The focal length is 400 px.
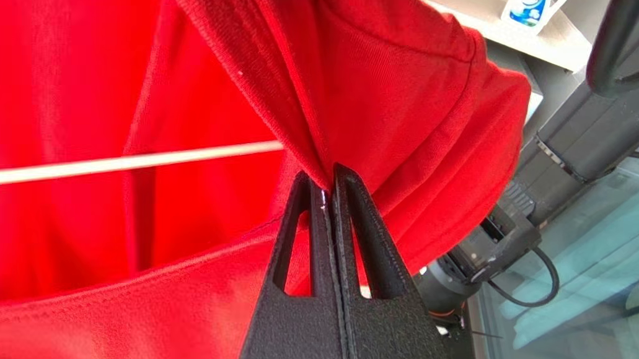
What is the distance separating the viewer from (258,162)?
18.7 cm

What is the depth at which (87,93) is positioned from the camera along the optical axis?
156 mm

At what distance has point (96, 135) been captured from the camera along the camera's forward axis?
0.536 ft

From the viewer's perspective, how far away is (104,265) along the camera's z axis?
18.2cm

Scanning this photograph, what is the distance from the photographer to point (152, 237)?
18.3 centimetres

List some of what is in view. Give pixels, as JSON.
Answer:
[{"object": "garment", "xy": [47, 59]}]

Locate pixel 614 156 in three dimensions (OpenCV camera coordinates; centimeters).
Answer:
(22.0, -1.7, 31.6)

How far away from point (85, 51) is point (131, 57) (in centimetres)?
1.7

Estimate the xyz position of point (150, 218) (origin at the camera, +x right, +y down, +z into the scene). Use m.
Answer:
(-0.079, 0.018, 0.180)

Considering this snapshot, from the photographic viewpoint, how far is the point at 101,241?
7.01 inches

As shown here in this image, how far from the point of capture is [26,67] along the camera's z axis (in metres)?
0.145

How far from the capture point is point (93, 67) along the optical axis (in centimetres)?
15.4
